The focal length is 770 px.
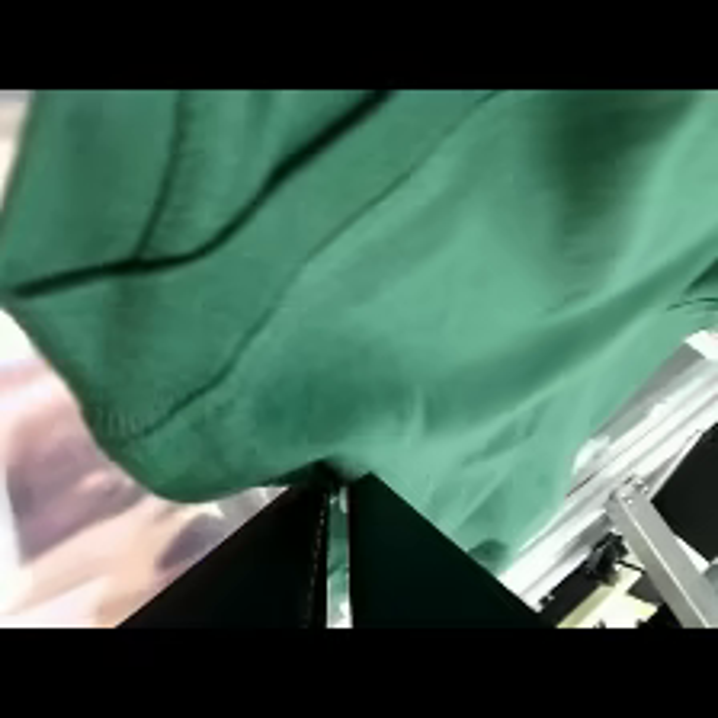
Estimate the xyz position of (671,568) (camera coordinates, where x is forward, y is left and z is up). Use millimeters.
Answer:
(496, -217, -128)

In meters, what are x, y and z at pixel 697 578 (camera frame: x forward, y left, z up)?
(0.503, -0.237, -0.136)

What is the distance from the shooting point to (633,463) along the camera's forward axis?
55.2 cm

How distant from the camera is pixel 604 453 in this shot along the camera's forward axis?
542 mm

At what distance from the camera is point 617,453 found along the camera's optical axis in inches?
21.61

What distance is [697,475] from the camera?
0.642 metres

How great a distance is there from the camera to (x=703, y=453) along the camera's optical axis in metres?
0.631

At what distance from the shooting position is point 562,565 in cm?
64.5

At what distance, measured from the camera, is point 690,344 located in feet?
1.660

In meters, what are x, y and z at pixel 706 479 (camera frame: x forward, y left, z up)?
(0.635, -0.307, -0.089)

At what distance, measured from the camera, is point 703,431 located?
0.606m

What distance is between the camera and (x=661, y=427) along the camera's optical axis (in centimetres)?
57.9
